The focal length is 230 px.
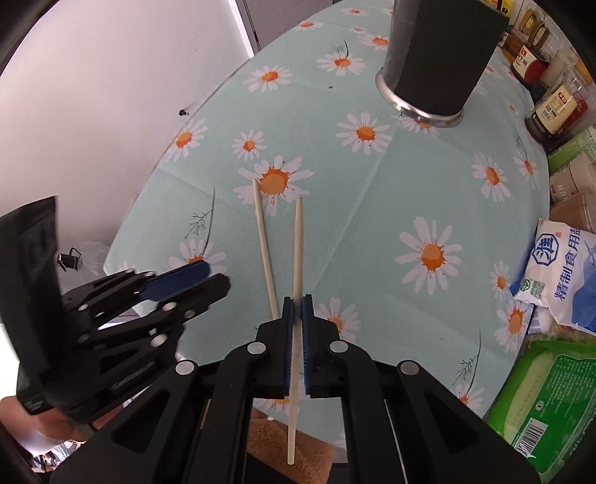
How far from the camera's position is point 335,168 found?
0.20 meters

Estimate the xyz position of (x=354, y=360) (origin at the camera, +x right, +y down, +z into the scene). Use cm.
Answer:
(2.0, 3.8, 6.8)

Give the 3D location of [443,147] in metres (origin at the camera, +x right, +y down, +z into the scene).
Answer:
(0.156, -0.105, 0.188)

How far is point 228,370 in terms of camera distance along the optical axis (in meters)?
0.06

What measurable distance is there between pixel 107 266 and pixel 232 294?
0.598ft

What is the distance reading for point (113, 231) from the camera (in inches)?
47.17

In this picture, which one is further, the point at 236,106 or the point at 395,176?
the point at 236,106

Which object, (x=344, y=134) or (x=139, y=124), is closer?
(x=344, y=134)

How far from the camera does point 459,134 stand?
0.618 ft

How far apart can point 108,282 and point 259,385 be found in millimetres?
156

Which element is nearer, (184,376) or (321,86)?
(184,376)

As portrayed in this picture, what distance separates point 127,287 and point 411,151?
27.4 cm

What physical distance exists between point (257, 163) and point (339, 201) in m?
0.09

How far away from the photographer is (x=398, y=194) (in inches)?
7.30

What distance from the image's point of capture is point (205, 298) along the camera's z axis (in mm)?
139

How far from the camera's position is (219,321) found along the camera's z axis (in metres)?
0.18

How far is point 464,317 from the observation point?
6.21 inches

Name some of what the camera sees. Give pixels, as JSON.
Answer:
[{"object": "salt bag", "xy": [566, 268]}, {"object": "dark utensil holder", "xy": [440, 56]}]
